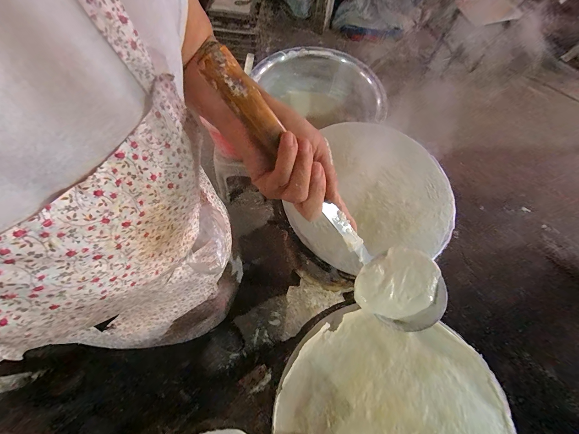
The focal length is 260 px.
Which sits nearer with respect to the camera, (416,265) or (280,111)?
(280,111)

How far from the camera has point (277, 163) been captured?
23.0cm

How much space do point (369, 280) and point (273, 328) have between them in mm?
1082

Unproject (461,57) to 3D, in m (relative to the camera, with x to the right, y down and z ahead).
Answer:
(1.374, -1.272, 2.047)

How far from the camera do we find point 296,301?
36.38 inches

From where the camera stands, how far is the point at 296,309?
913 millimetres

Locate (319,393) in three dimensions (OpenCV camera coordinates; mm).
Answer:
(49, 291, 424)

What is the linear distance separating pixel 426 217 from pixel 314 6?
2394mm

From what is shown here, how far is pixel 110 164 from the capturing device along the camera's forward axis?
19.3 cm

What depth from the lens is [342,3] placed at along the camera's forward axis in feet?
7.125

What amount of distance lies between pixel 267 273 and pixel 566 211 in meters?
1.703

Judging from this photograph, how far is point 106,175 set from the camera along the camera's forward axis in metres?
0.191

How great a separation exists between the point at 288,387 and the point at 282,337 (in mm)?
871

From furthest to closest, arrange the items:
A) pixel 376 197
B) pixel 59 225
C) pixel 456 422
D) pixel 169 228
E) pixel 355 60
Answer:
pixel 355 60 → pixel 376 197 → pixel 456 422 → pixel 169 228 → pixel 59 225

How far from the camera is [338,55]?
95.4 cm

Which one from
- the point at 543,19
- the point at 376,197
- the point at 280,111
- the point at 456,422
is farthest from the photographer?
the point at 543,19

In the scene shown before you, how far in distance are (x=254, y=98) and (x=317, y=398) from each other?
454mm

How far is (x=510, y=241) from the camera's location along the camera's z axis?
5.508 feet

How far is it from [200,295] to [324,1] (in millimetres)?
2572

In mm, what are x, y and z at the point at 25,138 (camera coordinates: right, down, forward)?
(-163, -49, 159)

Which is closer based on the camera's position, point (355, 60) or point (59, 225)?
point (59, 225)

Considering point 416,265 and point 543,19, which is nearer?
point 416,265

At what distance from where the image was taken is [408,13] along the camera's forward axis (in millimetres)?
2072
